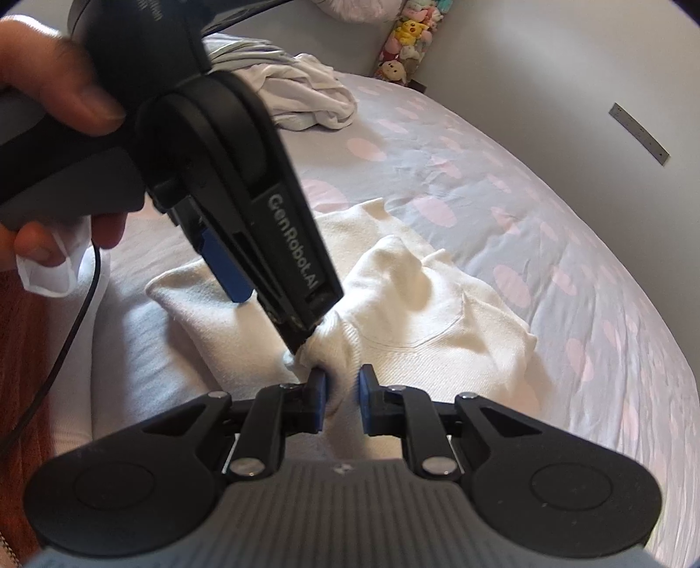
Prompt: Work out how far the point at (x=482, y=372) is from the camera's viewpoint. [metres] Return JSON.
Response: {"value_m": 0.221}

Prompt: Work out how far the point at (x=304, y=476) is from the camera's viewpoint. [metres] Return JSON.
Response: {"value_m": 0.053}

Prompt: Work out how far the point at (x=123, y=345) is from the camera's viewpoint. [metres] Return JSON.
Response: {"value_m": 0.183}

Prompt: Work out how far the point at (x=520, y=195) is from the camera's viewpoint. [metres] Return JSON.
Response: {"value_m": 0.680}

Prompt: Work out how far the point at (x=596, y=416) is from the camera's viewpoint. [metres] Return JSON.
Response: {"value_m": 0.296}

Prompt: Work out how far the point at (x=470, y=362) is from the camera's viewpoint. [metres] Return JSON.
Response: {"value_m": 0.223}

